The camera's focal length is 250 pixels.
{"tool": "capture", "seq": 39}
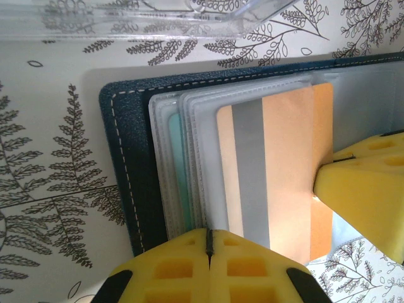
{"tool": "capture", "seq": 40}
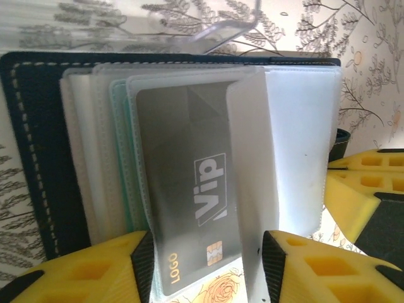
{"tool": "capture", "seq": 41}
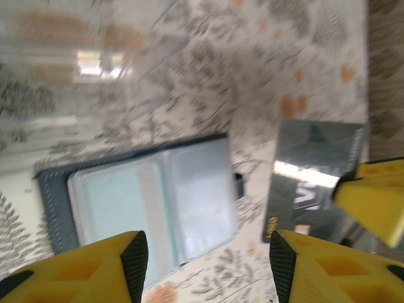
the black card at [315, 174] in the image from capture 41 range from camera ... 5.9 inches.
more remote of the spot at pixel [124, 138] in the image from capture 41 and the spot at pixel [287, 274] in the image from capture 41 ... The spot at pixel [124, 138] in the image from capture 41.
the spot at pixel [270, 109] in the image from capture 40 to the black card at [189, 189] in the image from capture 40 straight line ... 2.1 inches.
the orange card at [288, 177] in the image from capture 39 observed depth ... 4.1 inches.
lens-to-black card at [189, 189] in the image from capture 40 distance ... 3.8 inches.
